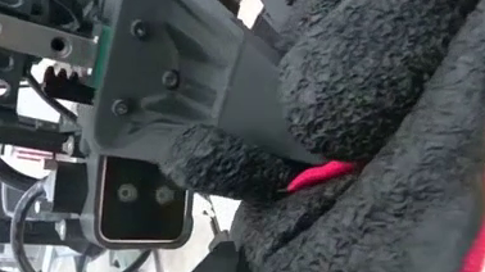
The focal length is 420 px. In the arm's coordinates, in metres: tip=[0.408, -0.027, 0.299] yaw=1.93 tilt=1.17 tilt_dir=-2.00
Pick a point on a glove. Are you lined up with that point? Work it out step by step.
Glove: at (416, 185)
Where the gripper would land, going straight down: right of the image
Error right in the image ≈ 0.047 m (as if seen from straight overhead; perspective puts the point's pixel left of the landing spot)
Error up in the image ≈ 0.005 m
Image right, in the arm's axes = (cos(yaw), sin(yaw)) = (cos(1.93), sin(1.93)) = (-0.352, 0.936)
Image up, in the arm's axes = (-sin(yaw), cos(yaw)) = (-0.936, -0.352)
Move = error right × image right + error up × image up = 0.047 × (-0.352, 0.936) + 0.005 × (-0.936, -0.352) = (-0.021, 0.042) m
Target = tip + move = (0.408, -0.027) + (-0.021, 0.042) = (0.387, 0.015) m
Length of the move = √((-0.021)² + 0.042²) = 0.047 m
Lined up (within 0.02 m)? 0.047 ≥ 0.02, so no
